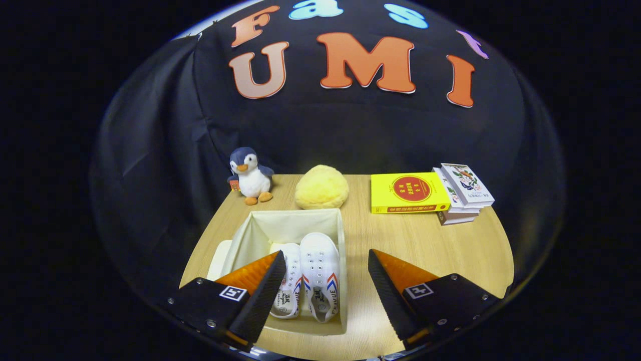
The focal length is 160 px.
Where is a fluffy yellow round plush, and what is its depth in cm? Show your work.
Position in the image: (321, 187)
Opposite edges: (295, 187), (348, 187)
Apparent size = 348 - 295 = 53 px
Physical size ~ 16.1 cm
Depth = focal length * physical size / apparent size = 160 * 16.1 / 53 = 48.6 cm
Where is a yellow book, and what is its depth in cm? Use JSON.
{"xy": [408, 192], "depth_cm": 48.3}
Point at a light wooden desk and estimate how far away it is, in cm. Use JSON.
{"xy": [440, 246], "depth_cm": 36.2}
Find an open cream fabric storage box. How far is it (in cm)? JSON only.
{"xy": [260, 230], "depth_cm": 34.7}
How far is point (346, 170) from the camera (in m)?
0.753
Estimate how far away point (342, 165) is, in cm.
74.0
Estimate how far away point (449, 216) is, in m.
0.405
